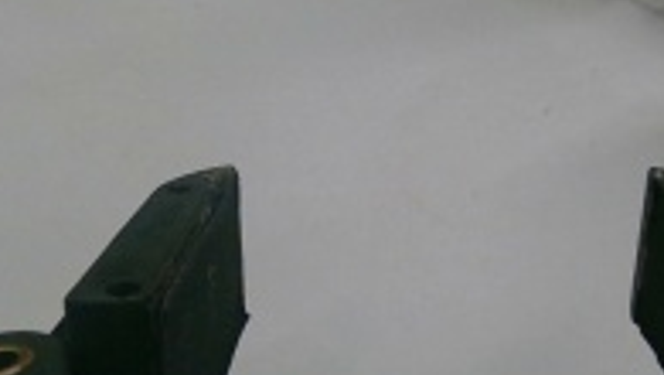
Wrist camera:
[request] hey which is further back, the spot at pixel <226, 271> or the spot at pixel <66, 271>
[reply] spot at pixel <66, 271>
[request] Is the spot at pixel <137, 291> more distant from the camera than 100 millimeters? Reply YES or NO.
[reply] NO
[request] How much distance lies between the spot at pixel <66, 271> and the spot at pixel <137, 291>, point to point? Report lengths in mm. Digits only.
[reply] 217
